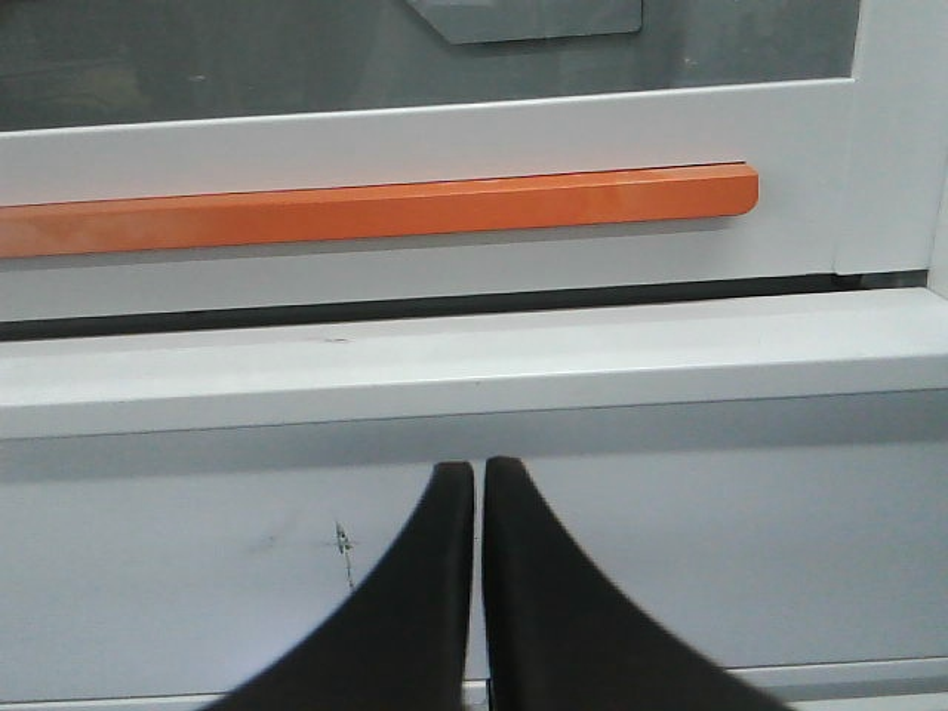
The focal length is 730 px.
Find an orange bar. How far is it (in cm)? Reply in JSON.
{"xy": [699, 191], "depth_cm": 37.3}
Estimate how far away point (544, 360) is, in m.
0.367
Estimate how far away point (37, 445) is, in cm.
37.7
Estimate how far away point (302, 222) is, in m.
0.372
